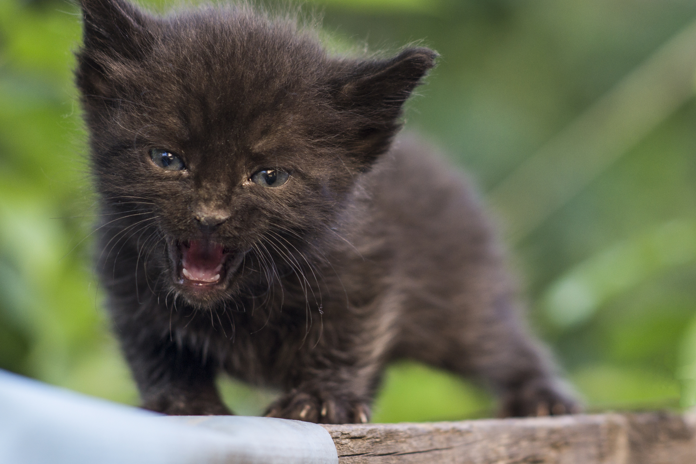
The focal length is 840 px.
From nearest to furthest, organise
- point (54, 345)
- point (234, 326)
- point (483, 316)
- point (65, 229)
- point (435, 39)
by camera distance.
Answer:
point (234, 326) < point (483, 316) < point (54, 345) < point (65, 229) < point (435, 39)

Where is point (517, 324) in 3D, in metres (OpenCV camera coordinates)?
(0.44, 0.24, 2.20)

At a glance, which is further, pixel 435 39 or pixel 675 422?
pixel 435 39

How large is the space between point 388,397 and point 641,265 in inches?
37.2

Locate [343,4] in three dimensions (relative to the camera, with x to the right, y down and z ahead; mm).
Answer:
(-18, -959, 3517)

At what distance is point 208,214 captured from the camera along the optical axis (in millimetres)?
1202

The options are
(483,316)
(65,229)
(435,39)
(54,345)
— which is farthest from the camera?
(435,39)

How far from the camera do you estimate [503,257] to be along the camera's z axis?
7.19ft

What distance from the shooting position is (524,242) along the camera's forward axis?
408 cm

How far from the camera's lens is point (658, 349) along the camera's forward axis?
2853mm

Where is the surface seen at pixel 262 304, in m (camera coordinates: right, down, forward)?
(-0.14, 0.12, 1.44)

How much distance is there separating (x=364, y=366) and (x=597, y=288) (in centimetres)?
140

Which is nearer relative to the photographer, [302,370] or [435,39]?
[302,370]

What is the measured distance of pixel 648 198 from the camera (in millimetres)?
4081

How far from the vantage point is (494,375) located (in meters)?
2.11

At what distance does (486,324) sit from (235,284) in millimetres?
870

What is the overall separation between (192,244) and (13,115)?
1384 mm

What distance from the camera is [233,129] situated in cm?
125

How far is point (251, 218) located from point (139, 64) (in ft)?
1.04

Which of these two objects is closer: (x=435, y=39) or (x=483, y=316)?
(x=483, y=316)

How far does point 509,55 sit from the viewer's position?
4.09 m

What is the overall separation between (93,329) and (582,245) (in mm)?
2335

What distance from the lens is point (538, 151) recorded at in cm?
381
